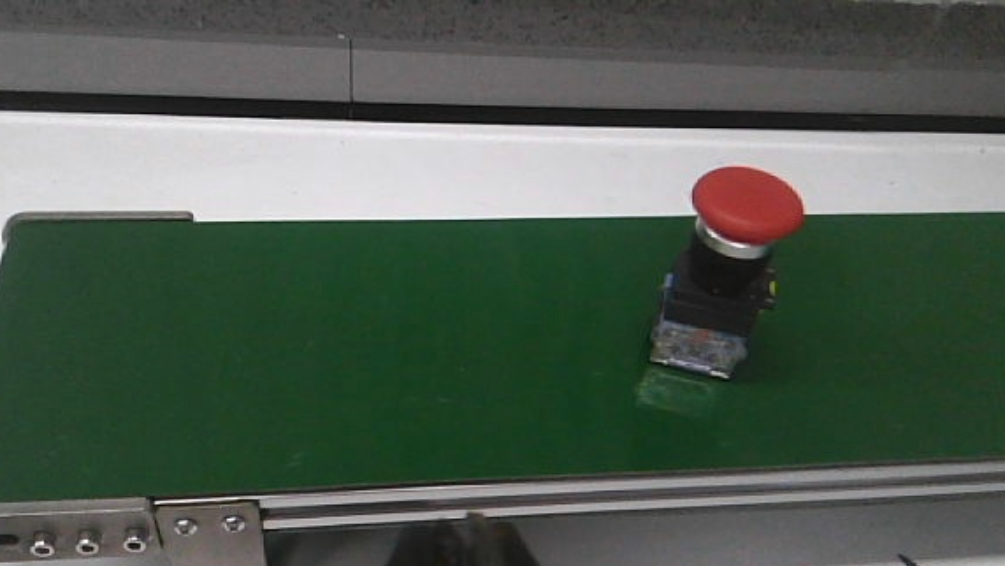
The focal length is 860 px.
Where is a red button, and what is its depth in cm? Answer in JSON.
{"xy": [749, 206], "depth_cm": 29.1}
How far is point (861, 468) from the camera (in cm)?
31.6
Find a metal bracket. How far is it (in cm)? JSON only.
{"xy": [215, 536], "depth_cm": 29.7}
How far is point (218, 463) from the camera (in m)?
0.295
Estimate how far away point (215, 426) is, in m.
0.306
